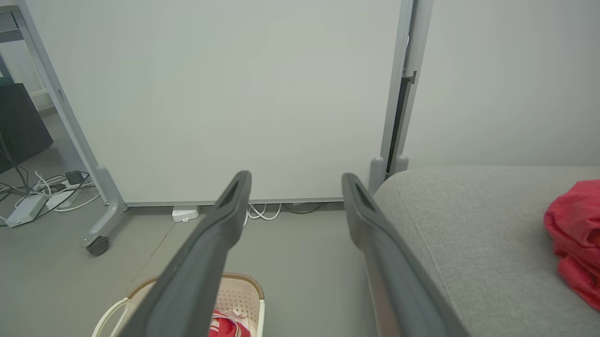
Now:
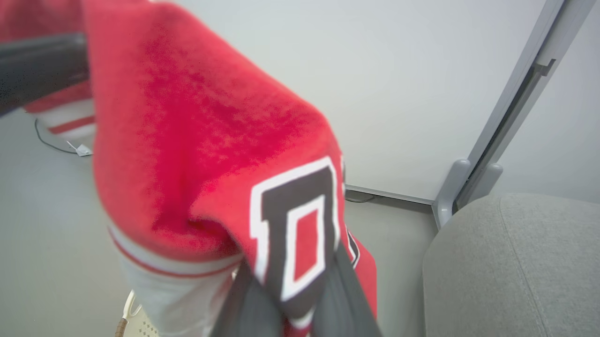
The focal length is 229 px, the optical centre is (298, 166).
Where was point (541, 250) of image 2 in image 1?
[422, 201]
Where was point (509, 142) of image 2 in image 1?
[406, 137]
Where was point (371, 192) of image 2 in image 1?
[315, 200]
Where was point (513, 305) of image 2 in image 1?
[408, 244]
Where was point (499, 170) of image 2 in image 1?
[406, 160]
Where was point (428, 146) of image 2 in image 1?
[348, 151]
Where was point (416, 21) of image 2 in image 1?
[312, 57]
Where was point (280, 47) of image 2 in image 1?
[208, 89]
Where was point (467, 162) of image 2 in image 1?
[380, 158]
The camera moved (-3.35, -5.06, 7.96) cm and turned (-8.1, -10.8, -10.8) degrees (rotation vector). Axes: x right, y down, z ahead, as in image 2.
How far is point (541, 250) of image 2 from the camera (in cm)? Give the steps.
Match in image 1: (422, 201)
Lens distortion: too large to triangulate
Depth ≈ 26.2 cm
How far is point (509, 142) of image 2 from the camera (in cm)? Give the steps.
Match in image 1: (406, 137)
Lens distortion: too large to triangulate
Depth ≈ 53.0 cm
